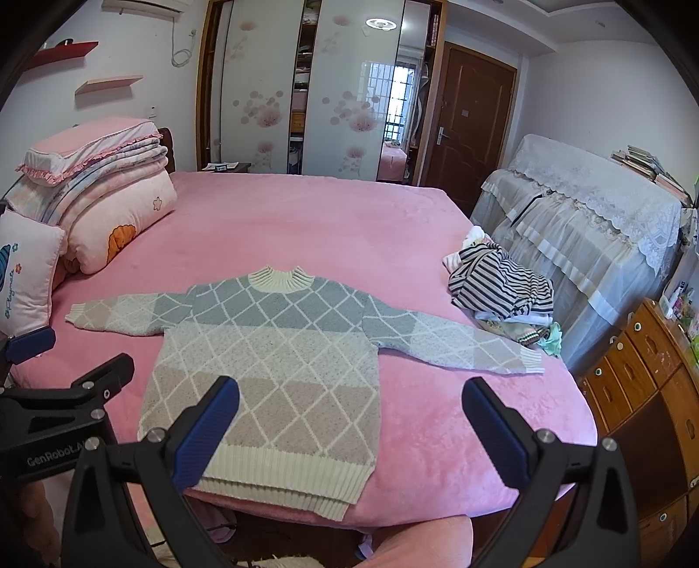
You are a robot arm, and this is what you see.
i need the depth for the pink bed @ <306, 226>
Roughly is fine.
It's roughly 947 millimetres from the lens.
How far would I have to move to get from the pink bed @ <306, 226> to the small knit sweater @ <280, 354> in a straight line? Roughly is fine.
About 591 millimetres apart.
Could you estimate how far the small knit sweater @ <280, 354> is from the camera? Roughly is fine.
Approximately 491 millimetres.
Does the gap between the lens and the surface at <287, 355> exceed 1000 millimetres?
No.
